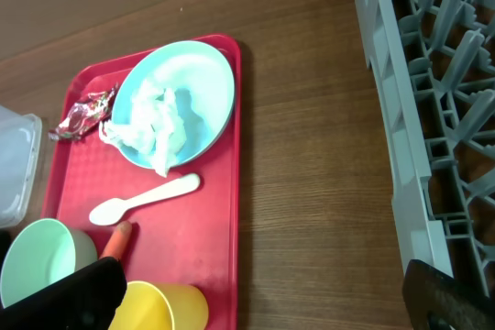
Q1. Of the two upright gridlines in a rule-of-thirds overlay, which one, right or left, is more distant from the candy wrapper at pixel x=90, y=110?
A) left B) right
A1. B) right

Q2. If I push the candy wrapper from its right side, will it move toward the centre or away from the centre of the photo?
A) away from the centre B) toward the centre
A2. A) away from the centre

